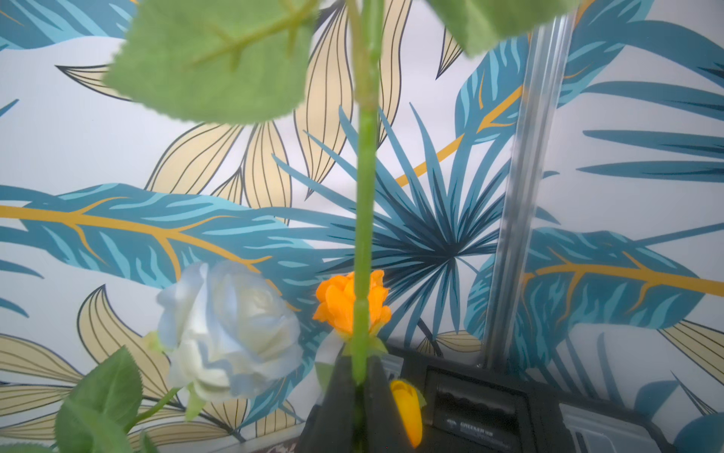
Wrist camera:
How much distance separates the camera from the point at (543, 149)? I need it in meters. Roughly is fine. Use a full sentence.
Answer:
The camera sees the point at (543, 149) at a depth of 0.39 meters.
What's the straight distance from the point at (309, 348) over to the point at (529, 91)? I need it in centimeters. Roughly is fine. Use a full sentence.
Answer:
The straight-line distance between the point at (309, 348) and the point at (529, 91) is 52 centimeters.
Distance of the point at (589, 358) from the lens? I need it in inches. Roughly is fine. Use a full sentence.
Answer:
Measured from the camera, the point at (589, 358) is 15 inches away.
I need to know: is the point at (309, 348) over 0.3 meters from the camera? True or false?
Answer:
true
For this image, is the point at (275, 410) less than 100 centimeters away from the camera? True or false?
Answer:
true
